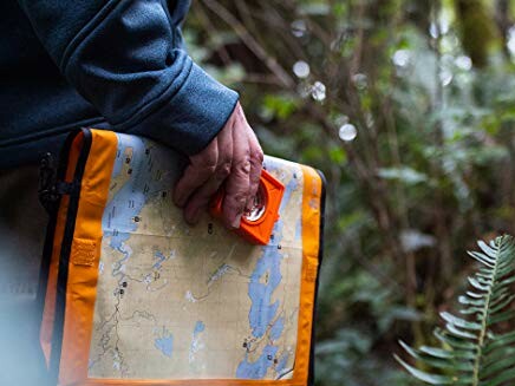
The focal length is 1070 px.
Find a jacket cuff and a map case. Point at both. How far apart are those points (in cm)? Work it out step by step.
Jacket cuff: at (190, 113), depth ~ 111.4 cm
Map case: at (175, 294), depth ~ 118.2 cm
Offset in the image plane ~ 19.0 cm
Depth offset = 118.2 - 111.4 = 6.8 cm
Distance = sqrt(offset in the image plane**2 + depth offset**2) = sqrt(19.0**2 + 6.8**2) = 20.2 cm
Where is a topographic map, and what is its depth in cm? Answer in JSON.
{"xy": [190, 280], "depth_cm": 119.3}
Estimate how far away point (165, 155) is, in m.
1.158
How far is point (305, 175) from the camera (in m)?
1.301
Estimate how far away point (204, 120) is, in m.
1.120
